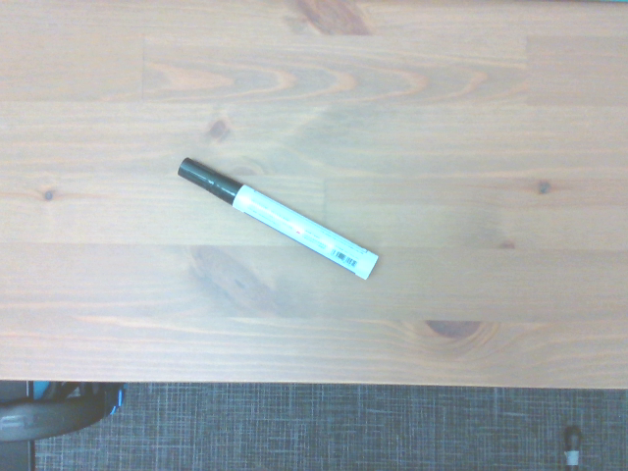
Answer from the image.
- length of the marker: 131 mm
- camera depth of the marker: 354 mm
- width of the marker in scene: 15 mm
